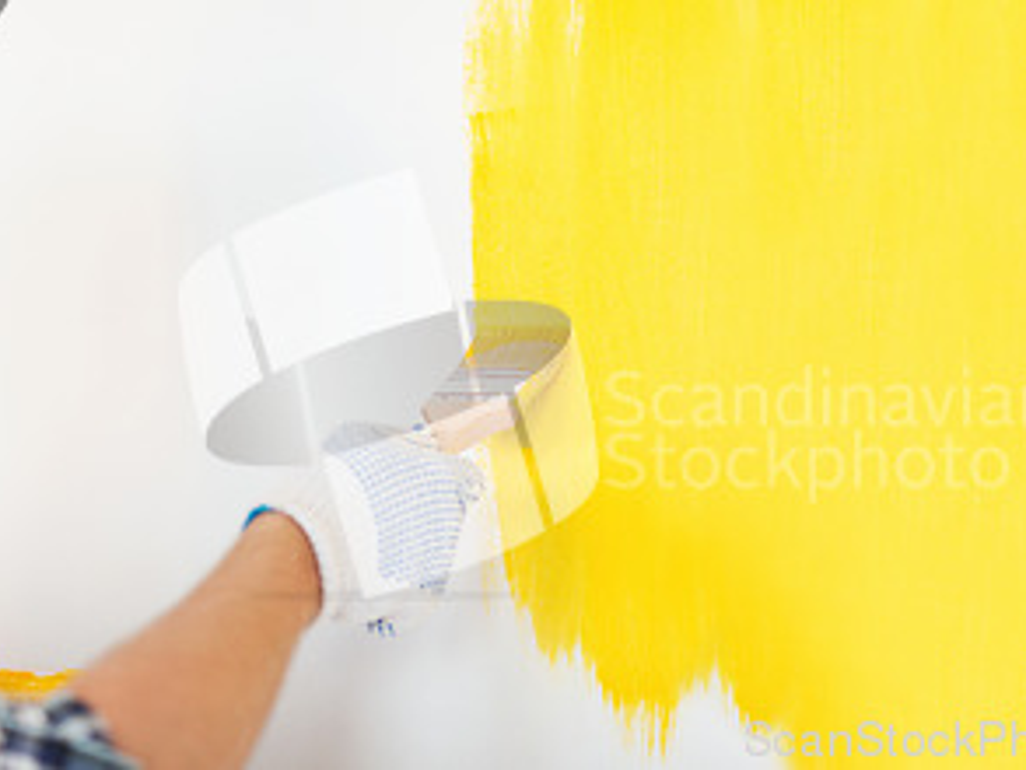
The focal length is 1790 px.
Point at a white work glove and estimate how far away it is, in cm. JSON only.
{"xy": [383, 523], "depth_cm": 87.7}
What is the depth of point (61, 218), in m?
0.978
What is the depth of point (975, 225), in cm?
88.4
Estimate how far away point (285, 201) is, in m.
0.947
